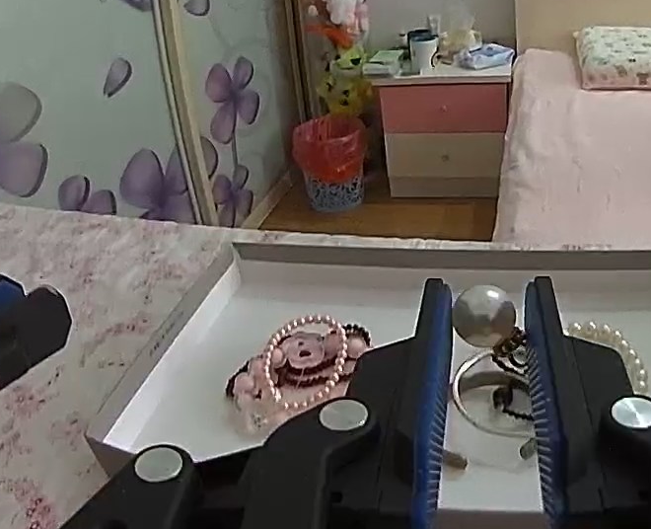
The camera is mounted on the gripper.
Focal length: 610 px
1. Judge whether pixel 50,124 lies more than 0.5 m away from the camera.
Yep.
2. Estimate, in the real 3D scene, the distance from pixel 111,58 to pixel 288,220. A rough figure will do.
0.9 m.
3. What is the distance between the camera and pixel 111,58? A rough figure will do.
1.4 m.
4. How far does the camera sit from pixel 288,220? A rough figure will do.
2.2 m.
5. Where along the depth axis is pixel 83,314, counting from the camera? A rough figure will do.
0.5 m.
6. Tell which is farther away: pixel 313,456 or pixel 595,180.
Pixel 595,180.
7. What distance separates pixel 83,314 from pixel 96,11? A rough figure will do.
1.1 m.
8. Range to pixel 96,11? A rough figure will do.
1.3 m.
